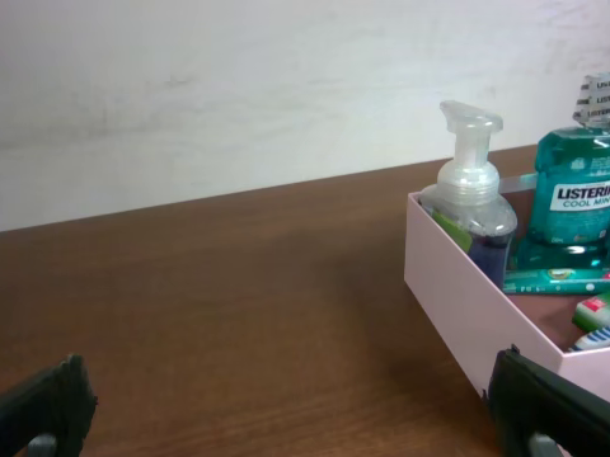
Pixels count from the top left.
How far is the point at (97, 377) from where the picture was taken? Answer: 12.9 inches
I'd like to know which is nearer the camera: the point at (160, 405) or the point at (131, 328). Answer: the point at (160, 405)
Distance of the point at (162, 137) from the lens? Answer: 22.3 inches
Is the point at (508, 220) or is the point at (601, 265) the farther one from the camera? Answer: the point at (601, 265)
